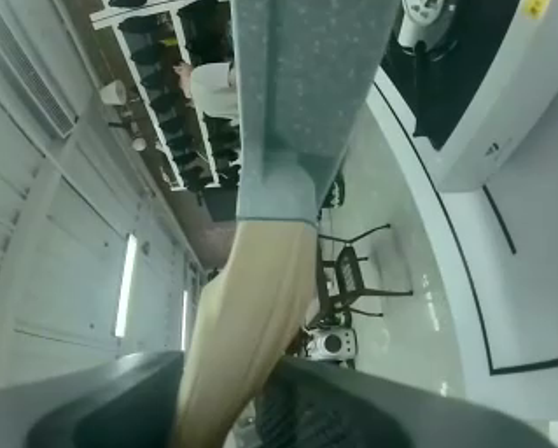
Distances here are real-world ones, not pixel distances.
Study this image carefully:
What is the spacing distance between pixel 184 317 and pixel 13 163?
3998 millimetres

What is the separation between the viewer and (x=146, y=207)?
3852 mm

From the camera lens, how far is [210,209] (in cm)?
366.9

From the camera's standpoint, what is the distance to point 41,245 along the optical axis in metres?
1.66

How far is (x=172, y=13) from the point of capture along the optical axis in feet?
4.28

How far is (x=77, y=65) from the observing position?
5.804 ft

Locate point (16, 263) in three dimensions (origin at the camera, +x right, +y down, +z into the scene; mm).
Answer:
(-1813, 282, 1274)

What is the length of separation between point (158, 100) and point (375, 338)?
2.73 metres

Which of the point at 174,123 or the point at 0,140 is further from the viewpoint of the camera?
the point at 174,123

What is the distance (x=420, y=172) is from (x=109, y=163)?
3529 mm

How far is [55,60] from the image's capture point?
1.46m

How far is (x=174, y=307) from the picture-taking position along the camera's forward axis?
464.2 centimetres

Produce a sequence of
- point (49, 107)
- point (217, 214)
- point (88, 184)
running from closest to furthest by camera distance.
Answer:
point (49, 107), point (88, 184), point (217, 214)

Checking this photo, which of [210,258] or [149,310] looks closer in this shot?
[149,310]

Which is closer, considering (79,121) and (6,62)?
(6,62)

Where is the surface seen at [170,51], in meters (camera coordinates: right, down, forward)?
(-0.792, -1.369, 1.733)

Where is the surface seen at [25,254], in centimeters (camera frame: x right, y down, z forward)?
(-178.4, 22.2, 133.7)

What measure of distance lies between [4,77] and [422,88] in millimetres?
2539

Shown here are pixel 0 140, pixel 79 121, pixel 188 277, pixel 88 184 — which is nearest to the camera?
pixel 0 140

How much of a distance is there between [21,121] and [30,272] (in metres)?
1.23

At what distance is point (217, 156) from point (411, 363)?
2.42 m

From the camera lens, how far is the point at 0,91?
1.14 m

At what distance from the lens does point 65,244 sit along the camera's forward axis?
1986 millimetres
